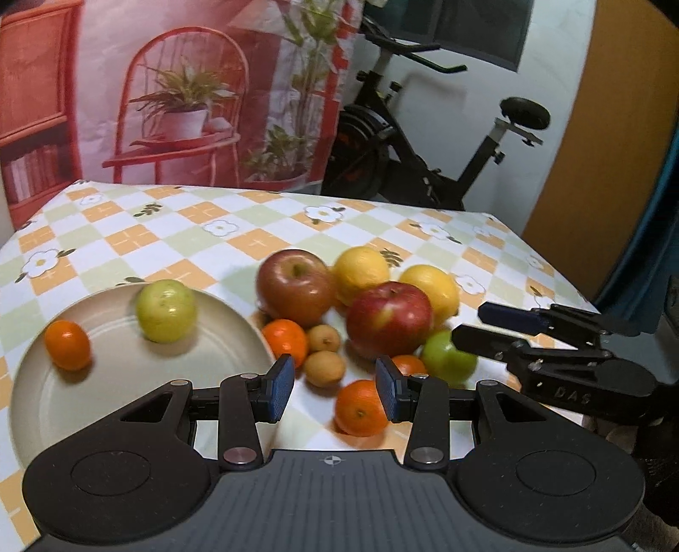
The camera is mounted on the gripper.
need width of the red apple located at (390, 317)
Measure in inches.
~2.6 in
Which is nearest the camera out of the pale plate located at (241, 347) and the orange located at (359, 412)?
the orange
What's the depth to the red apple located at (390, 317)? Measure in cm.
~21.9 cm
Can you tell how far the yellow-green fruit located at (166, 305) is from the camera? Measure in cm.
~19.7 cm
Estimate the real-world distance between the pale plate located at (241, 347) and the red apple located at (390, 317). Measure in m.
~0.108 m
